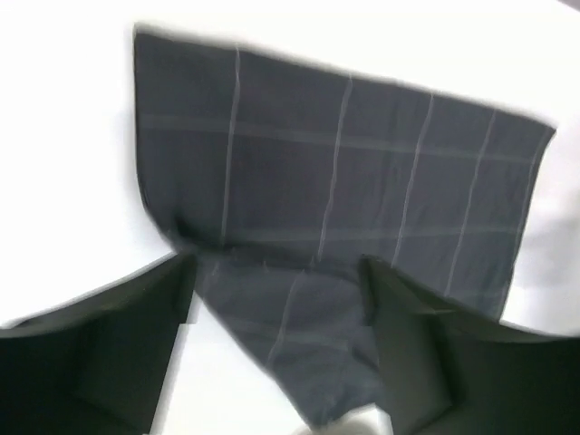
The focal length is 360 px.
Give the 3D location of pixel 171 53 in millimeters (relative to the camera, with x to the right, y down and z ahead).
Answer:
(-81, -115, 243)

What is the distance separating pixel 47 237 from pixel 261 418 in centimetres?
27.4

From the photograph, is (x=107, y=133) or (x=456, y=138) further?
(x=456, y=138)

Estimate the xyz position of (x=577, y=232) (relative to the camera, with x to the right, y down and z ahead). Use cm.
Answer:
(44.0, 1.8, 53.8)

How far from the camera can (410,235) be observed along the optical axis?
1.272ft

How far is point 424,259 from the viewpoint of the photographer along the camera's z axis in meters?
0.408

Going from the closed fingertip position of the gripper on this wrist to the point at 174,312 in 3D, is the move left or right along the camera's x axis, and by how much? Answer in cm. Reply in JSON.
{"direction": "left", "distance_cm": 3.5}

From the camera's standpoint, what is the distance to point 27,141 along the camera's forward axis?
22.6cm

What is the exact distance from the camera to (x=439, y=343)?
6.9 cm

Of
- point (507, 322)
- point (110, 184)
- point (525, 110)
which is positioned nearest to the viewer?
point (110, 184)

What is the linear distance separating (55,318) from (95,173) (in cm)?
19.5

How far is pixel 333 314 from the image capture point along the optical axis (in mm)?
371

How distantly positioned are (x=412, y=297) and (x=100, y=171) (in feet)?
0.762

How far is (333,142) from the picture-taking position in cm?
31.5

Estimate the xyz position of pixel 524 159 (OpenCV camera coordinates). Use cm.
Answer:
(28.9, -7.6, 43.4)

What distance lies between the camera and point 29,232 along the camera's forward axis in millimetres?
240

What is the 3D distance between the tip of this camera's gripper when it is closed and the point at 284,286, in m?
0.193

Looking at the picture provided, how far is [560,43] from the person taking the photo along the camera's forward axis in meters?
0.406

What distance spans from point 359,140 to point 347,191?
0.157 feet

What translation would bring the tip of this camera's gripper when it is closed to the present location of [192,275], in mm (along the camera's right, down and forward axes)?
(-35, 6, 2)

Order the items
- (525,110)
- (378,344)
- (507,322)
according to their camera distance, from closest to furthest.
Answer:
(378,344) → (525,110) → (507,322)

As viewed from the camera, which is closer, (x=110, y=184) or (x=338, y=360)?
(x=110, y=184)

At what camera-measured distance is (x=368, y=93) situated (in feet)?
1.041

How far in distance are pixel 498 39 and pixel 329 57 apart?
20.4 cm

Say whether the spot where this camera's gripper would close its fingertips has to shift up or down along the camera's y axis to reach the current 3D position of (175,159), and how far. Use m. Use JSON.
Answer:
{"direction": "up", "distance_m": 0.063}

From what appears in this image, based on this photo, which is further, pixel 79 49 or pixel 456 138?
pixel 456 138

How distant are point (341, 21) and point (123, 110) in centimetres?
18.5
